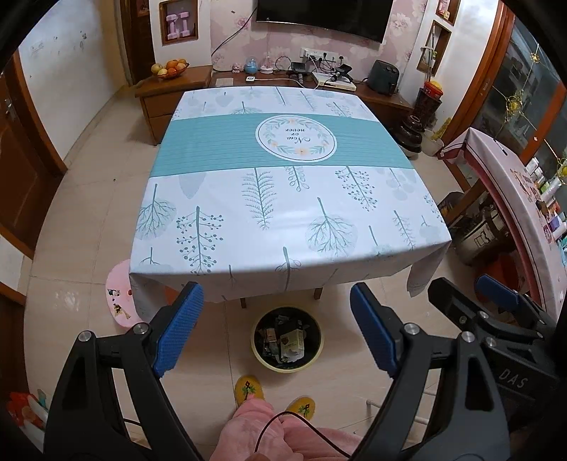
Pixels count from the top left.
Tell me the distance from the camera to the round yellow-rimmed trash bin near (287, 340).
731 mm
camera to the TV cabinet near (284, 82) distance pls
1506 mm
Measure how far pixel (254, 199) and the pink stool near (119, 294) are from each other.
650 mm
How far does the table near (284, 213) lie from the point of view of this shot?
387 mm
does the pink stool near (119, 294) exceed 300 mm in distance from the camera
Yes
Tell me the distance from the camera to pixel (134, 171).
1328 mm
